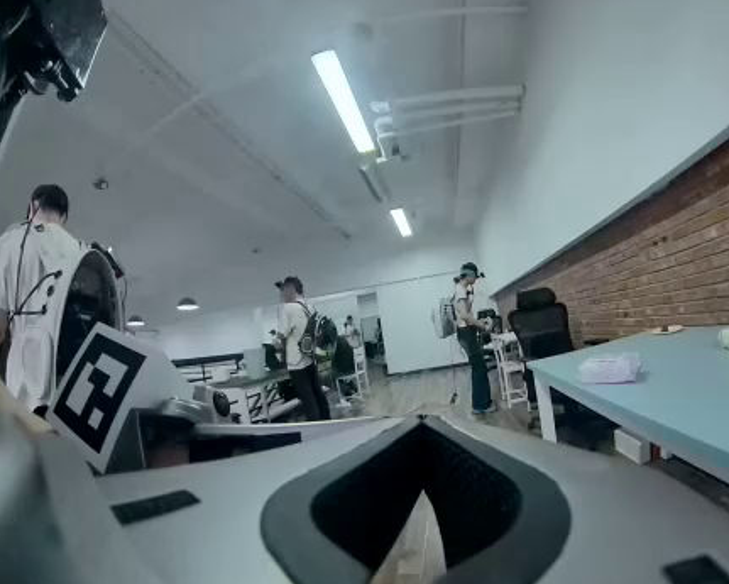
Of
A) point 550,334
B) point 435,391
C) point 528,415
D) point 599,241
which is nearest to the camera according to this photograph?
point 599,241

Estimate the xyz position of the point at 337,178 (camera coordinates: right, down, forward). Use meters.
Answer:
(-0.455, -1.728, 3.818)

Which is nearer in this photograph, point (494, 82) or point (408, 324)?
point (494, 82)

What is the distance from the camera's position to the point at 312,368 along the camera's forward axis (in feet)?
8.457

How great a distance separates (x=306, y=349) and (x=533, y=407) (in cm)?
221.4

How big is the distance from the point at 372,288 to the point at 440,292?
5.124ft

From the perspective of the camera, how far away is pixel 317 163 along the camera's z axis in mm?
3400

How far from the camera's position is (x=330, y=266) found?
20.293 feet

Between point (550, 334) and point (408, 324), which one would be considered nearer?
point (550, 334)

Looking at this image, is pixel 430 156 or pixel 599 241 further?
pixel 430 156

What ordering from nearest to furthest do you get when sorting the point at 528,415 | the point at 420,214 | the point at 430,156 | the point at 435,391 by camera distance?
1. the point at 528,415
2. the point at 430,156
3. the point at 435,391
4. the point at 420,214

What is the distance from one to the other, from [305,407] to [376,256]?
4.137m

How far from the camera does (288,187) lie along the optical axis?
3.790 metres

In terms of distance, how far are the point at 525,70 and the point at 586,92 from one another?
0.870 meters

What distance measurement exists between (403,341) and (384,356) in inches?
22.62

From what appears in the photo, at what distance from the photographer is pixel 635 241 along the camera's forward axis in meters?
0.901

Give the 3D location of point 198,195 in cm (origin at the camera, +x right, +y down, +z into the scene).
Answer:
(-264.6, -148.1, 372.9)

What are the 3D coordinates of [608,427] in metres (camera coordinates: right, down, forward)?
(1.723, 1.019, 1.195)

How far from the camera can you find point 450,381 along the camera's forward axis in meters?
3.999

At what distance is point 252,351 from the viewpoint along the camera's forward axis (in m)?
2.587

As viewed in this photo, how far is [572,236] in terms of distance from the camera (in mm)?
1408

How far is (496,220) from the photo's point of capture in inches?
131.73

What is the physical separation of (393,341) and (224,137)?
15.856ft
